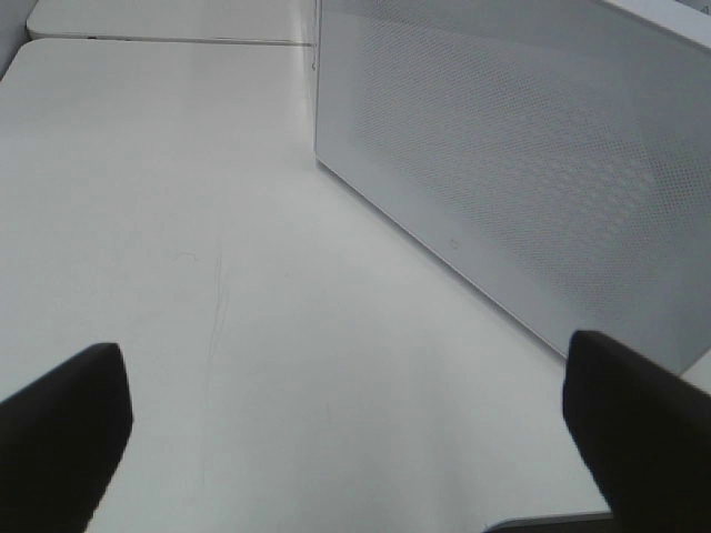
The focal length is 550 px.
The segment joining the microwave @ (x=522, y=167) and the point at (x=160, y=478) has a length of 0.30 metres.
The difference in camera distance, the point at (x=556, y=337) minus the point at (x=109, y=492), is 0.06 metres.
Seen from the camera, the microwave @ (x=522, y=167) lies at a depth of 0.35 metres.
Depth comparison of the point at (x=160, y=478) and the point at (x=328, y=159): the farther is the point at (x=328, y=159).
The difference in camera distance, the point at (x=22, y=176) minus the point at (x=638, y=214), is 0.22 metres.
The camera is separated from the point at (x=308, y=400) by 0.39 metres.
The vector from the point at (x=308, y=400) to the point at (x=556, y=337) has a length of 0.19 metres.
